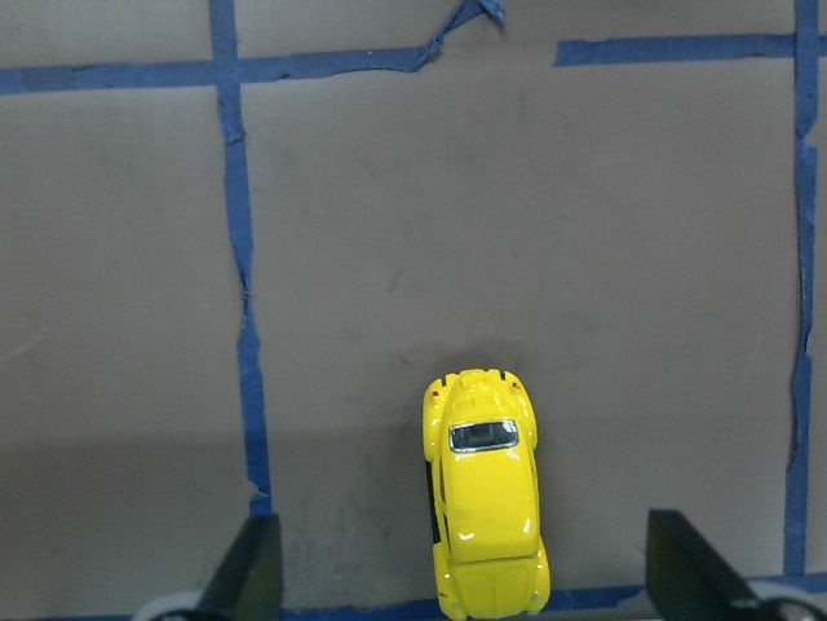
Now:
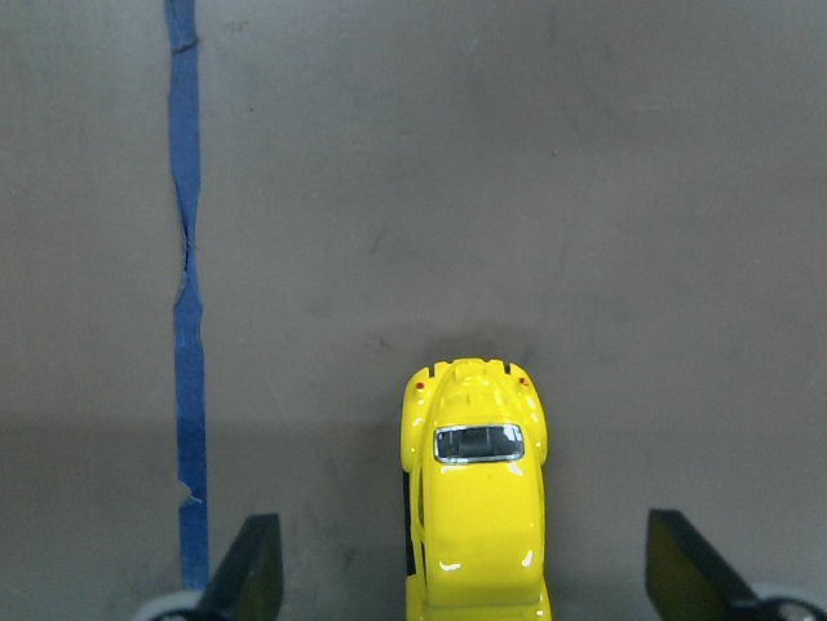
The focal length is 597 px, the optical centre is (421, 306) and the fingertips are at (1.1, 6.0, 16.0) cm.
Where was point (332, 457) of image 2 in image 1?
[369, 454]
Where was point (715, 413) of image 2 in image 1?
[670, 400]
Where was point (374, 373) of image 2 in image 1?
[398, 385]
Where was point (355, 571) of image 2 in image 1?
[393, 543]
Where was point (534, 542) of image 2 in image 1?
[531, 511]
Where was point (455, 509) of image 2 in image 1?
[469, 488]
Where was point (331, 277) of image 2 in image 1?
[360, 313]
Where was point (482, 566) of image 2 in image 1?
[491, 531]
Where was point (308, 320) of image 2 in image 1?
[343, 348]
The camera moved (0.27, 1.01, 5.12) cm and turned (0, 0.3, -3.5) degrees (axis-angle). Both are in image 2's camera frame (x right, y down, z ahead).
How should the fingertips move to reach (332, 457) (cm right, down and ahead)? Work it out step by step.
In image 1: (369, 454)
Lens distortion: small
Corrected for the turn = (369, 454) rotated by (0, -0.3, 3.5) degrees = (357, 451)
Shift in x = 357 - 332 = 25 px
Pixels from centre = 357 - 421 = -64 px
Depth = (focal length * move right - pixels from centre * move ahead) / shift = (597 * 0.27 - (-64) * 5.12) / 25 = (161.19 - (-327.68)) / 25 = 488.87 / 25 = 19.6 cm
Right of the camera = (x - centre x) * depth / focal length = (332 - 421) * 19.6 / 597 = -2.9 cm
Down from the camera = (y - centre y) * depth / focal length = (457 - 306) * 19.6 / 597 = 5.0 cm
Offset = (right, down, depth) - fingertips = (-2.9, 5.0, 19.6) - (1.1, 6.0, 16.0) = (-4.0, -1.0, 3.6) cm
Is that point where the fingertips would close? no
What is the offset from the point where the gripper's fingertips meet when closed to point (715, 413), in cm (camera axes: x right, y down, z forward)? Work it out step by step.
In image 1: (670, 400)
Lens distortion: small
Corrected for the turn = (670, 400) rotated by (0, -0.3, 3.5) degrees = (660, 415)
Shift in x = 660 - 715 = -55 px
Pixels from centre = 660 - 421 = 239 px
Depth = (focal length * move right - pixels from centre * move ahead) / shift = (597 * 0.27 - 239 * 5.12) / (-55) = (161.19 - 1223.68) / (-55) = -1062.49 / (-55) = 19.3 cm
Right of the camera = (x - centre x) * depth / focal length = (715 - 421) * 19.3 / 597 = 9.5 cm
Down from the camera = (y - centre y) * depth / focal length = (413 - 306) * 19.3 / 597 = 3.5 cm
Offset = (right, down, depth) - fingertips = (9.5, 3.5, 19.3) - (1.1, 6.0, 16.0) = (8.4, -2.5, 3.3) cm
Is that point where the fingertips would close? no
